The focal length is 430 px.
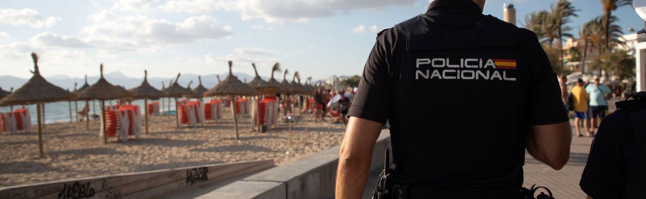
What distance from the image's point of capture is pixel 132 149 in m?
12.9

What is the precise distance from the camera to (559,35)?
39.9 metres

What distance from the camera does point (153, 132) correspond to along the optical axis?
63.2ft

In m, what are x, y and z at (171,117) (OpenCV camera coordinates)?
(-11.32, 1.32, 32.44)

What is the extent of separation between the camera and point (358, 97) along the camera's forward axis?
1648 mm

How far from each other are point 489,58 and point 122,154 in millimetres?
12143

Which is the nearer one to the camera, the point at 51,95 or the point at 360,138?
the point at 360,138

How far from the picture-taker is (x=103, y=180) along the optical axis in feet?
17.0

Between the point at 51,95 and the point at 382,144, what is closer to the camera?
the point at 382,144

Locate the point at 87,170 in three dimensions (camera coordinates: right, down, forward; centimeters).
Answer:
(-523, 157, 965)

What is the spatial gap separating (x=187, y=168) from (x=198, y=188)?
0.35 meters

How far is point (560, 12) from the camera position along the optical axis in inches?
1529

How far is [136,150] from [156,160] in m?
2.31

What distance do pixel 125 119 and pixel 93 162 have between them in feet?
14.6

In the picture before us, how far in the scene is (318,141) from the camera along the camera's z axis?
13.5 meters

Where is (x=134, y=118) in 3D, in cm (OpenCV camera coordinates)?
(-663, 67, 1529)

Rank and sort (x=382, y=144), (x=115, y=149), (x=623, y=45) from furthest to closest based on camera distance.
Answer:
(x=623, y=45) > (x=115, y=149) > (x=382, y=144)

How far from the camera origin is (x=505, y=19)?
6.84 m

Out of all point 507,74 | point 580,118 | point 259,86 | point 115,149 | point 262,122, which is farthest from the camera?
point 259,86

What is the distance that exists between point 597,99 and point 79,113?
31.8 metres

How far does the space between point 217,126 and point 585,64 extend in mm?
41334

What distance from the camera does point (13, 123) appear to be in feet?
67.9

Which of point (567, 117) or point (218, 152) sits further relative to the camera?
point (218, 152)
